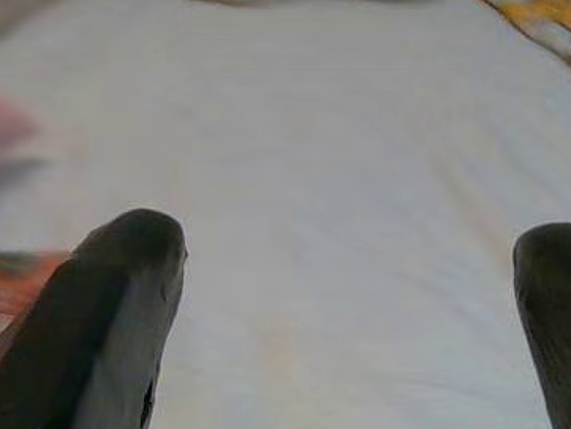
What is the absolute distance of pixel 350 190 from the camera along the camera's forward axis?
20.74 inches

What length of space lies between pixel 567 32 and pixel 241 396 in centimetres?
81.4

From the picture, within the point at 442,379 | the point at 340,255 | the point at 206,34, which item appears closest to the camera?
the point at 442,379

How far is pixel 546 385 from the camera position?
0.09 m

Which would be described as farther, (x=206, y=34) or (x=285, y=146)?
(x=206, y=34)

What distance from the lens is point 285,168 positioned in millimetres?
558

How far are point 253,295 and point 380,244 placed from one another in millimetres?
106

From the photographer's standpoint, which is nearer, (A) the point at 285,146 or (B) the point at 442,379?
(B) the point at 442,379

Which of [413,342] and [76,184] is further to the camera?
[76,184]

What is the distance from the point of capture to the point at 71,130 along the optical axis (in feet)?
2.02

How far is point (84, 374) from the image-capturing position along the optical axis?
0.06 m

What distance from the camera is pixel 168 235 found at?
10.2 centimetres

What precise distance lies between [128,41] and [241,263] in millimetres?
550

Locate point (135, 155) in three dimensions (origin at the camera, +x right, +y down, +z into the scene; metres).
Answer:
(-0.133, -0.052, 0.572)

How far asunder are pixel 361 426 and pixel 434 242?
0.18m

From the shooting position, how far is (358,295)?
1.351ft

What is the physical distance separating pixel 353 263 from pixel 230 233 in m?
0.09

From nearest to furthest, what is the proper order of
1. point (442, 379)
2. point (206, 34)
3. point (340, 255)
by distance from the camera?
point (442, 379) < point (340, 255) < point (206, 34)

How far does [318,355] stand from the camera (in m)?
0.36

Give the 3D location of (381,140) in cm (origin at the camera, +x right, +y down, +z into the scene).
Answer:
(9.2, -7.1, 61.4)

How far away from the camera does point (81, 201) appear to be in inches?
19.65

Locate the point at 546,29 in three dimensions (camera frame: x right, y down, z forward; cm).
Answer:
(38.9, -27.6, 94.0)

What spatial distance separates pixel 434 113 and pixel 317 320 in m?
0.36
